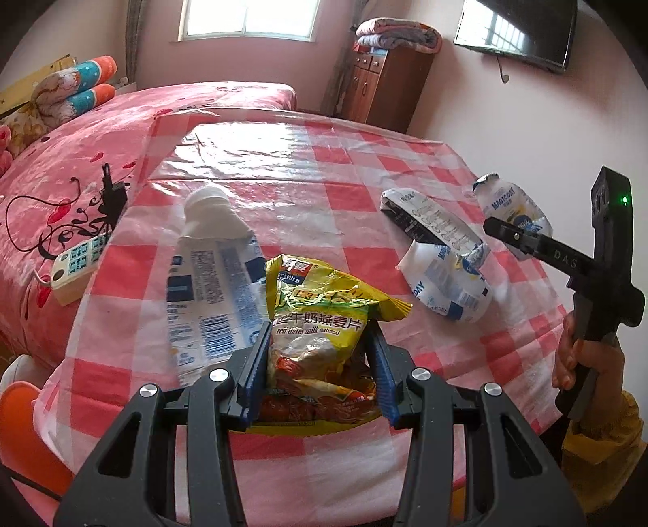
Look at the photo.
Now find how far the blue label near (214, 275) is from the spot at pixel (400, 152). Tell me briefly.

Just about 41.7 centimetres.

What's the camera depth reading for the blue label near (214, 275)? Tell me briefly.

16.9 centimetres.

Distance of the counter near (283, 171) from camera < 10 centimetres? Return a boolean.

false

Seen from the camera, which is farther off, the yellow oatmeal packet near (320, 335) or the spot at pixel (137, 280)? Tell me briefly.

The spot at pixel (137, 280).

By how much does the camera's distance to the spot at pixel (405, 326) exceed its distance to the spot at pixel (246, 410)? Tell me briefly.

It's 12.2 centimetres deeper.

